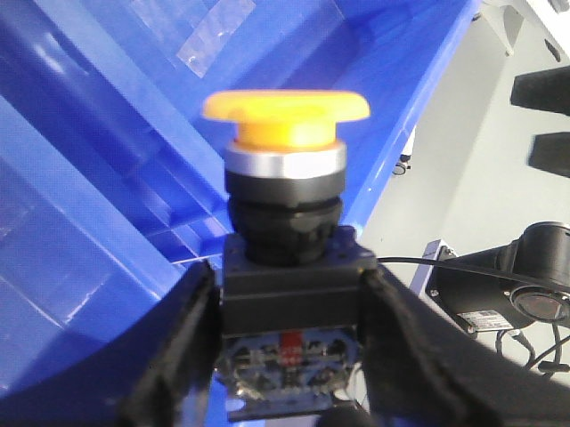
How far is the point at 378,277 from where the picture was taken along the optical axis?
4.18 inches

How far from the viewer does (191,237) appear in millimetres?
270

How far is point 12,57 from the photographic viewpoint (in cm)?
19.0

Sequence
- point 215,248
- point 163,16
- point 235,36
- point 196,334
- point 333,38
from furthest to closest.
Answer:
point 333,38 → point 235,36 → point 163,16 → point 215,248 → point 196,334

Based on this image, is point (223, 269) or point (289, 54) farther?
point (289, 54)

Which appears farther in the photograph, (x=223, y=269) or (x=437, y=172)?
(x=437, y=172)

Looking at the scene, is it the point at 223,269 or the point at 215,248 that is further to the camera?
the point at 215,248

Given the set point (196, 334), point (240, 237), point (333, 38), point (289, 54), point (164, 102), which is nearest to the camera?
point (196, 334)

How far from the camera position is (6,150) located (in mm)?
152

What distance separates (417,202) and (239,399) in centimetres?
173.1

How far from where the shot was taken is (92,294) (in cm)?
29.9

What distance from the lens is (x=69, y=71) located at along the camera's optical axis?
0.187 meters

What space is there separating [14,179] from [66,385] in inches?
4.67

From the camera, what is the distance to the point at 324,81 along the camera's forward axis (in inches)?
20.24

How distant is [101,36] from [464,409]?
0.602ft

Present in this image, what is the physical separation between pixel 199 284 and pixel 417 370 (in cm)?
5.3

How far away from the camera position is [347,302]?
10.9cm

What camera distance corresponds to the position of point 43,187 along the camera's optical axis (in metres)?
0.157

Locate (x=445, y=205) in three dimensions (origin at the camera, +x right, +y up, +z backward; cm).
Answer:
(67.8, -5.1, -185.8)

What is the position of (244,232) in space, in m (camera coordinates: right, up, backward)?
(-0.010, -0.010, -0.107)

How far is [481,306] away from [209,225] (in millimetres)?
387

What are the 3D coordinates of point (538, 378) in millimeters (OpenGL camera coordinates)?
(40, -29, -70)

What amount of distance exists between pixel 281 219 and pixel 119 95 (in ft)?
0.385
